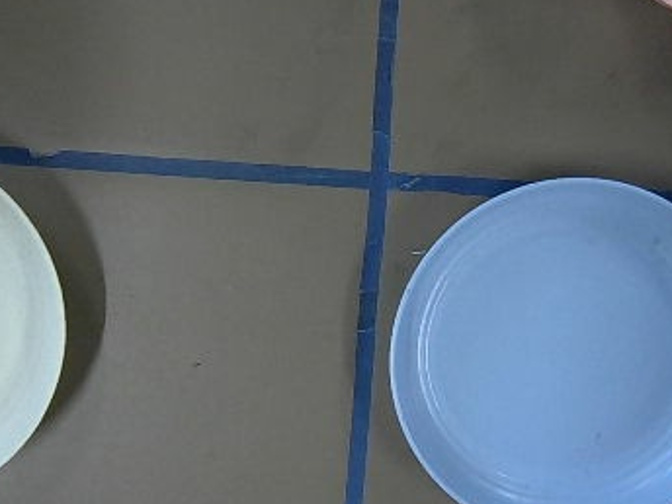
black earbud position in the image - not in frame
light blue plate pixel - [573, 356]
